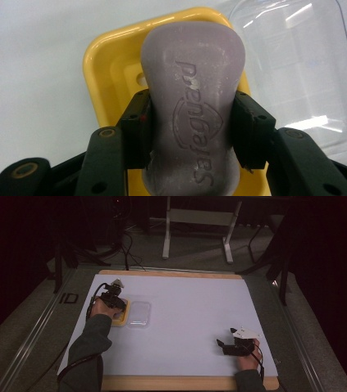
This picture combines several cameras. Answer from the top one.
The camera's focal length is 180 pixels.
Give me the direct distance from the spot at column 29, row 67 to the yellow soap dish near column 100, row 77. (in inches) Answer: 3.2 in.
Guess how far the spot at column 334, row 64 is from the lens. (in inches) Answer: 5.5 in.
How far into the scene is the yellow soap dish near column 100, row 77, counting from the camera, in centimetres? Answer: 10.7 cm.
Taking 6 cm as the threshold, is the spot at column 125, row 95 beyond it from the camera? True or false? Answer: True.
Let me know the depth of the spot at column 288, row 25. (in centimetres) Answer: 13.7 cm.
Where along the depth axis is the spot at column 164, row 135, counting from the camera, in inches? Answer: 3.0 in.
